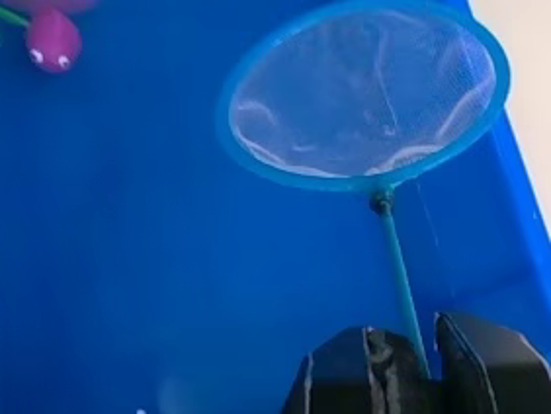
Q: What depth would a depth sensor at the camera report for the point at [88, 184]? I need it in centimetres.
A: 26.3 centimeters
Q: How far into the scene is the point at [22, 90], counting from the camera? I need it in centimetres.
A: 26.5 centimeters
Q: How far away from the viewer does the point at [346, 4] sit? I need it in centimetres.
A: 23.4 centimeters
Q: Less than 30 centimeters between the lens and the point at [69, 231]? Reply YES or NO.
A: YES
